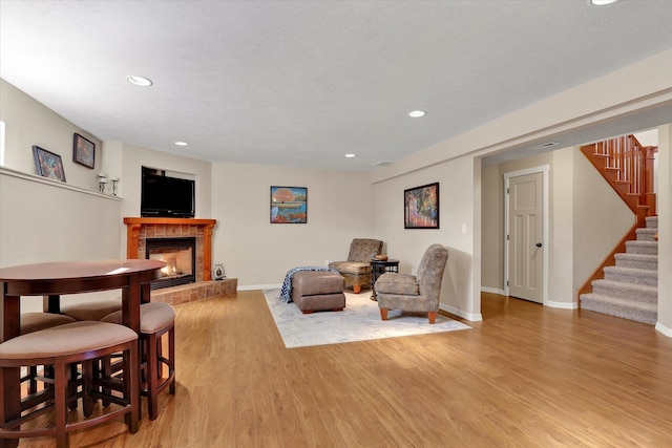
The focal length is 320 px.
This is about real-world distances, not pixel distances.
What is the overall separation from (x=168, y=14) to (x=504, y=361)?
3.59 meters

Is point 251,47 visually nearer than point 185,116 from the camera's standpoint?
Yes

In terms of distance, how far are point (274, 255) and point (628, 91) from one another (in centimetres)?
554

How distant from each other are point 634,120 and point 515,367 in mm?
2578

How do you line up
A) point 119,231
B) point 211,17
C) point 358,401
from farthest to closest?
point 119,231 → point 358,401 → point 211,17

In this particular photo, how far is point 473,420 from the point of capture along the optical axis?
1.97 metres

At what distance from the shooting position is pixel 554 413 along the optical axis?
2.03 m

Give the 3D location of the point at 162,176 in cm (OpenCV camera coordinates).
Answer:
(-285, -77, 526)

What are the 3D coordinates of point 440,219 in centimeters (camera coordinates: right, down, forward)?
(157, -6, 482)

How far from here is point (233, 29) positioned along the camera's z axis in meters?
1.99

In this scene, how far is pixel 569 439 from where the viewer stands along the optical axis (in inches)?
70.2

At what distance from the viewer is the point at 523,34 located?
202 cm

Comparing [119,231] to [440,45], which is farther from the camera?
[119,231]

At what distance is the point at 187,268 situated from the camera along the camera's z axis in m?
5.67

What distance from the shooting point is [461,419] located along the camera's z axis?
1986 mm

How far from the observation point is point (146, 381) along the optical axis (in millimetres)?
2154

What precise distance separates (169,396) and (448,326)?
3.02 meters

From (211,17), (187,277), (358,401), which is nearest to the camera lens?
(211,17)

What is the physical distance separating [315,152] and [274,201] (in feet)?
5.44

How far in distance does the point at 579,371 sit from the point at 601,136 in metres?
2.67

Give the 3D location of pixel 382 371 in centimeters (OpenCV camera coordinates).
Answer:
(39, 122, 265)

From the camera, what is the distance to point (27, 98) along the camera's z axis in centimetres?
311

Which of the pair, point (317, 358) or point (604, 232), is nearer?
point (317, 358)
